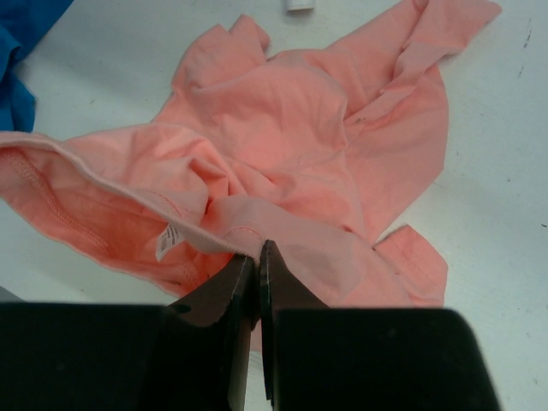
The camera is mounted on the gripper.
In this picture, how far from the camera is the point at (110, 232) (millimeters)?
185 mm

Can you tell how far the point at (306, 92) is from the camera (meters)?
0.286 m

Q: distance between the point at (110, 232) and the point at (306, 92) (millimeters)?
191 mm

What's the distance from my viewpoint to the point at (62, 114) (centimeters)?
35.0 cm

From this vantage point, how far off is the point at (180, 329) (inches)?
1.6 in

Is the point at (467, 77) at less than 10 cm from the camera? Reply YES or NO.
NO

